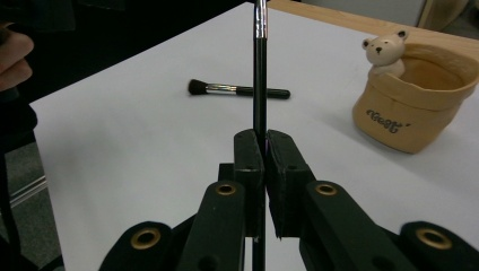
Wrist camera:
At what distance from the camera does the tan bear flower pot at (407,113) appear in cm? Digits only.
20.6

